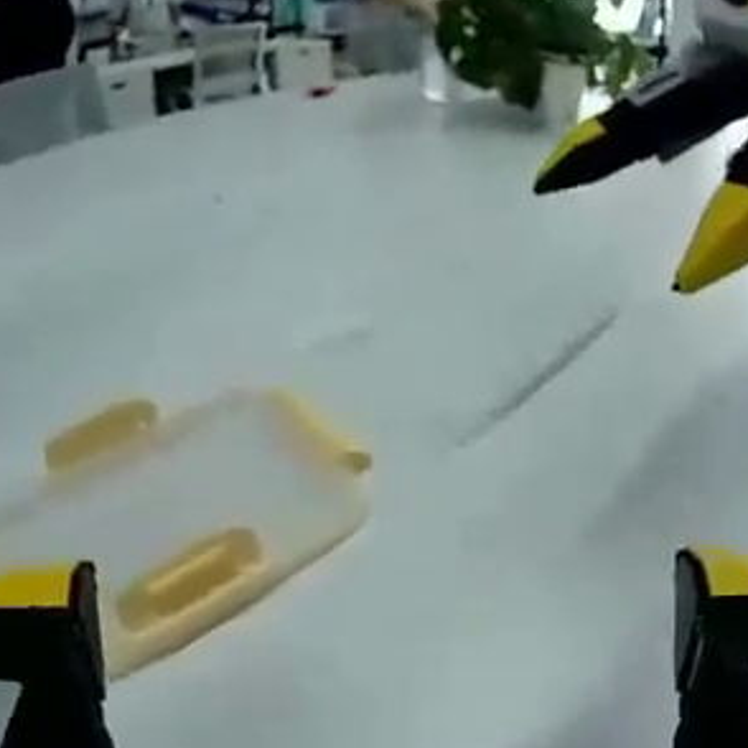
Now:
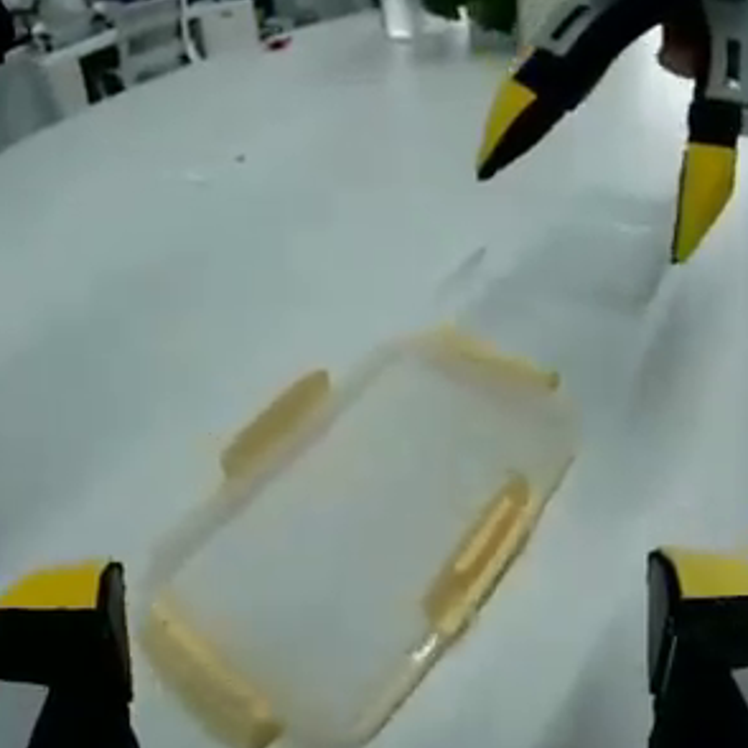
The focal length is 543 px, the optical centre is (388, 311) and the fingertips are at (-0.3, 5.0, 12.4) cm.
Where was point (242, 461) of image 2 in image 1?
[64, 460]
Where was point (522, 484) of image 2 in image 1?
[250, 542]
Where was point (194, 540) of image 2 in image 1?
[14, 512]
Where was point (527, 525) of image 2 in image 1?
[258, 582]
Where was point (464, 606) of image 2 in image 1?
[163, 627]
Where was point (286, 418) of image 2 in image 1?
[102, 432]
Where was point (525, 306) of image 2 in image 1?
[389, 384]
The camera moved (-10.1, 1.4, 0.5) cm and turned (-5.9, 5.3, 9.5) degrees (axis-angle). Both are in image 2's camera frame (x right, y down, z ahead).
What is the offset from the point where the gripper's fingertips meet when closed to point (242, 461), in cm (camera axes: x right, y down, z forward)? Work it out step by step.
Same point in image 1: (64, 460)
Lens distortion: too large to triangulate
Depth ≈ 19.8 cm
Right of the camera ≈ -5.6 cm
Down from the camera ≈ 5.8 cm
From the fingertips = (right, down, depth) − fingertips = (-5.6, 5.8, 19.8) − (-0.3, 5.0, 12.4) = (-5.3, 0.8, 7.4) cm
Between the fingers? no
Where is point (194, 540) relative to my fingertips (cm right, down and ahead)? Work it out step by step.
Same point in image 1: (14, 512)
Lens distortion: too large to triangulate
Depth ≈ 19.6 cm
Right of the camera ≈ -7.9 cm
Down from the camera ≈ 9.3 cm
From the fingertips = (right, down, depth) − fingertips = (-7.9, 9.3, 19.6) − (-0.3, 5.0, 12.4) = (-7.6, 4.3, 7.2) cm
Between the fingers? no
